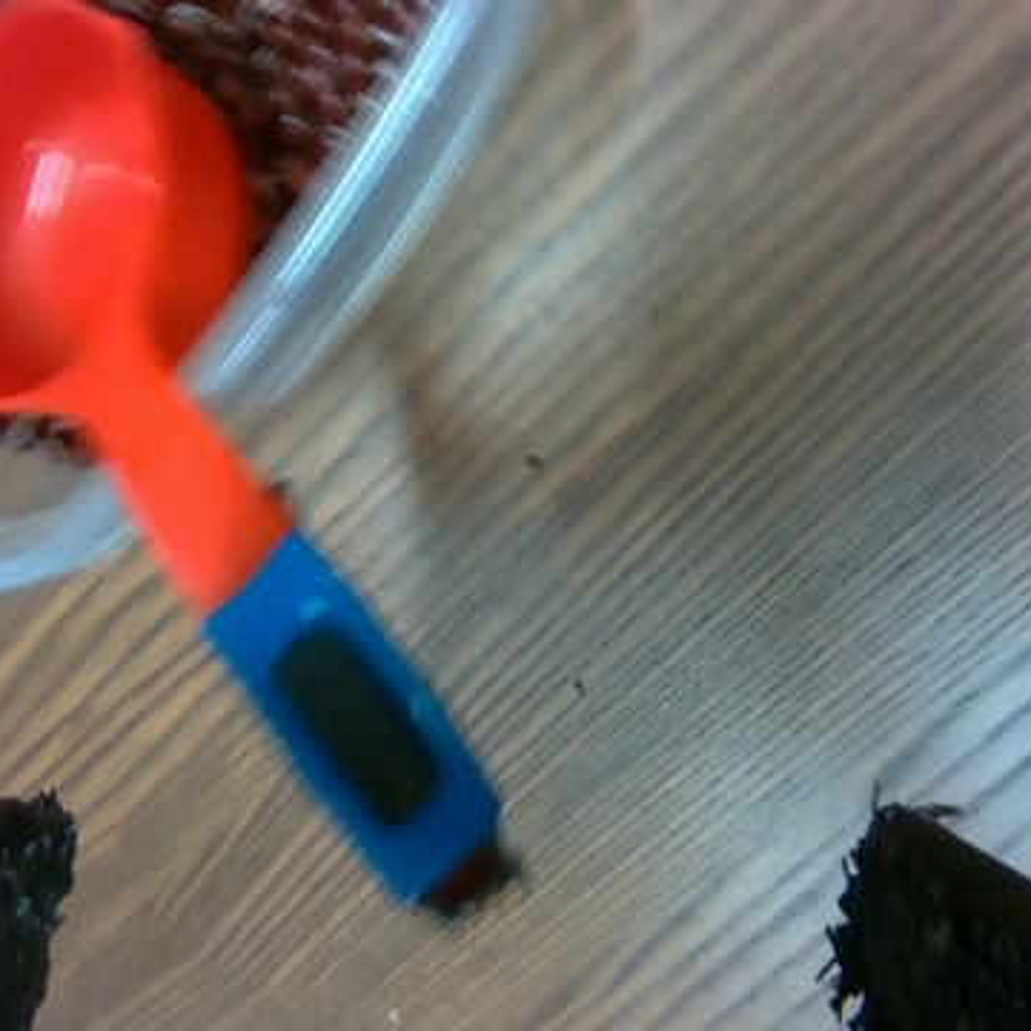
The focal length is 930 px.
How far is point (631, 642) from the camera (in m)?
0.214
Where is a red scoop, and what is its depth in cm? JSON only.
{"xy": [58, 176], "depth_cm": 16.1}
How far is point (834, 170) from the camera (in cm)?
18.0
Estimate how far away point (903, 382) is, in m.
0.189
